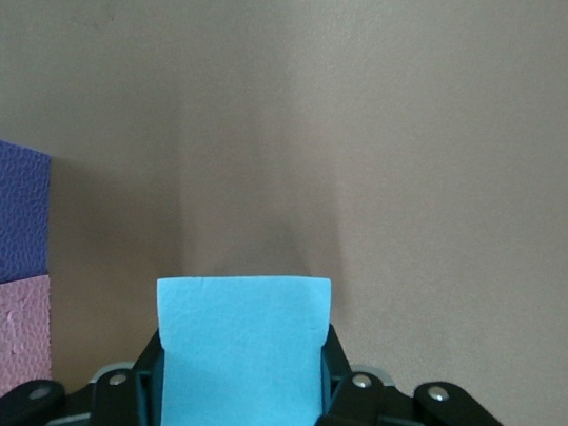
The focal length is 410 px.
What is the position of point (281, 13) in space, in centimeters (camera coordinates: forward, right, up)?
(20.0, -0.1, 9.9)

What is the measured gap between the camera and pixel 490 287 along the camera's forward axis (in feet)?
0.63

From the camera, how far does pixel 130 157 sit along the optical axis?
0.20 m

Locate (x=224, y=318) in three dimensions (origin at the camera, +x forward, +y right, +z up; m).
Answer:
(0.137, -0.020, -0.035)

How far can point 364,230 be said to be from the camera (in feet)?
0.64

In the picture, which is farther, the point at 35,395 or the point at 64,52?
the point at 64,52

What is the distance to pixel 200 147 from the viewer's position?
7.81 inches

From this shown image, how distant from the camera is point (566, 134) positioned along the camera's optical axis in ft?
0.64

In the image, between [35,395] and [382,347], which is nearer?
[35,395]

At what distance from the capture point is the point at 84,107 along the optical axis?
0.659ft

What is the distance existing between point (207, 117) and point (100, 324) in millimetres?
113

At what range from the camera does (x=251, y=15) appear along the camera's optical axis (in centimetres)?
20.0

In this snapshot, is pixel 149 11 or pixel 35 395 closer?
pixel 35 395

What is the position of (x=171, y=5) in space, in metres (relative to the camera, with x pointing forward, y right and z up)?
(0.201, -0.057, 0.105)

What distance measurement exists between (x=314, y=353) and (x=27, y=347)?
0.439 ft

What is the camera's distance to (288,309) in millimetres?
138

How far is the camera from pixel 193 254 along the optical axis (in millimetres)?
196

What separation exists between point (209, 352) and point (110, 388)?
0.113 ft

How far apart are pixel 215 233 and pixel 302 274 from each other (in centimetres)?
4.6

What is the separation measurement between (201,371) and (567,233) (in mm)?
174

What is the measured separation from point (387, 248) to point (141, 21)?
166 mm
